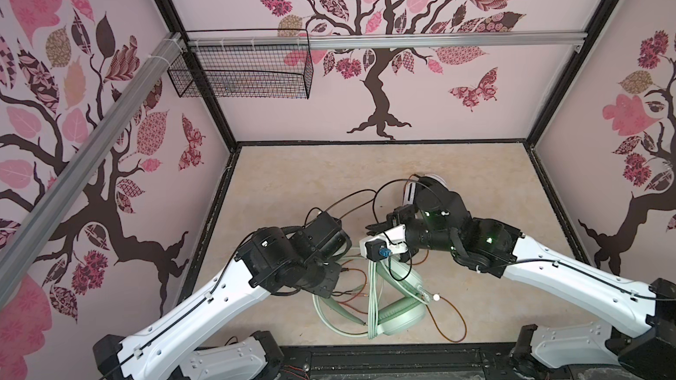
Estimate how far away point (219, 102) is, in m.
1.105
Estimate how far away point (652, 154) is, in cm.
75.7
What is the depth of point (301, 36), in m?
0.929
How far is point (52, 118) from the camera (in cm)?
56.0
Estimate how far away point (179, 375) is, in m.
0.462
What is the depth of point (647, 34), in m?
0.748
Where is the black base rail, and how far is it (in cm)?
(462, 364), 77.4 cm
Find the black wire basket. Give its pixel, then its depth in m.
(234, 58), 0.945 m
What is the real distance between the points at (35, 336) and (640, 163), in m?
1.303
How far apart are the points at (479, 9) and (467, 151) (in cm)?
50.5
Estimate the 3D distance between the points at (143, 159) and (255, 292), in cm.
58.2
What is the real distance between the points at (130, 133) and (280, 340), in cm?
61.9
